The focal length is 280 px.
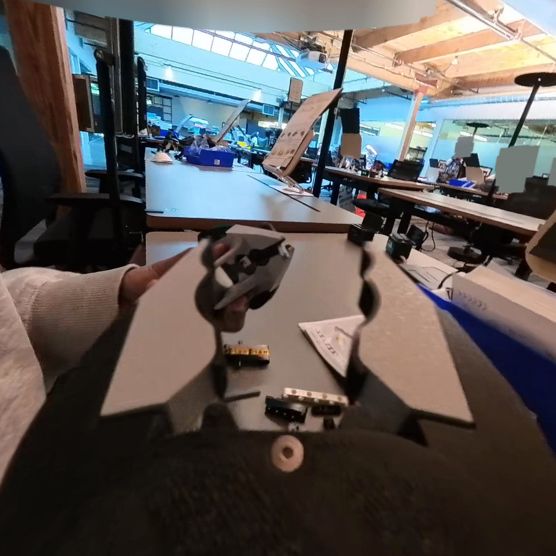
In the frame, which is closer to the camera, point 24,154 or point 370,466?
point 370,466

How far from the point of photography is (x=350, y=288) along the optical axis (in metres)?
0.54

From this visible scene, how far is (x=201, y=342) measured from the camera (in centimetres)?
7.8

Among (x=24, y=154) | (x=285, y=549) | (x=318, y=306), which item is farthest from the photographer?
(x=24, y=154)

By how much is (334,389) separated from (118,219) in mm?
740

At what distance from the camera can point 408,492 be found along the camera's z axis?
0.05 m

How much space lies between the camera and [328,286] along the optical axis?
1.755 ft

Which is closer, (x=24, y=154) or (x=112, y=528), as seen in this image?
(x=112, y=528)

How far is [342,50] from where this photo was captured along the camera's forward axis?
1401 mm

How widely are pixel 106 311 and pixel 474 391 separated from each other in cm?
27.2

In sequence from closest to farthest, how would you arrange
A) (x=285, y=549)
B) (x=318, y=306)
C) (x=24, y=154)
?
1. (x=285, y=549)
2. (x=318, y=306)
3. (x=24, y=154)

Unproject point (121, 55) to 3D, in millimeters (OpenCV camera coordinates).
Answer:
(-307, -444, 535)

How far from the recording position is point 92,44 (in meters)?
4.64

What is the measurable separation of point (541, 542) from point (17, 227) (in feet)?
3.72

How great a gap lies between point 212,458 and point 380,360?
45 millimetres

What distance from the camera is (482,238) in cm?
166.6

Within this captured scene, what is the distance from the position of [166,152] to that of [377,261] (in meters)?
2.79

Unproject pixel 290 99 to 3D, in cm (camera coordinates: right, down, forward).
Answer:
(22.5, -281.0, 413.6)

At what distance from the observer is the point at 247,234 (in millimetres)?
200

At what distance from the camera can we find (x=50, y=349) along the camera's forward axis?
25.3cm

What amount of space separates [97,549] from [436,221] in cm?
237.0

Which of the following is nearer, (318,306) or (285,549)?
(285,549)

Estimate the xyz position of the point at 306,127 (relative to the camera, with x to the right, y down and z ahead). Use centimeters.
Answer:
(13.6, -68.3, 120.0)
